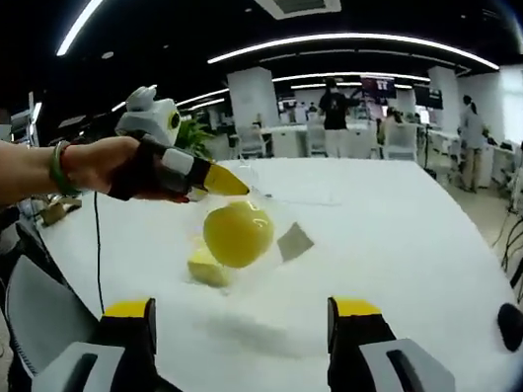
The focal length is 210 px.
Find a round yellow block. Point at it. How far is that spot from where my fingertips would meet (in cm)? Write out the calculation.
Where the fingertips would meet: at (258, 294), depth ≈ 12.8 cm
Round yellow block: at (238, 233), depth ≈ 22.6 cm
Ahead = object depth - fingertip depth = 22.6 - 12.8 = 9.8 cm
Right of the fingertips ≈ -1.4 cm
Down from the fingertips ≈ -3.0 cm
Distance = √(ahead² + right² + down²) = √(9.8² + (-1.4)² + (-3.0)²) = 10.3 cm
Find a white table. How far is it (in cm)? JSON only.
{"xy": [398, 252], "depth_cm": 33.4}
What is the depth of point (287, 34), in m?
2.845
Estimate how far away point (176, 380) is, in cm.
19.6
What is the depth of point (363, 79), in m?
2.373
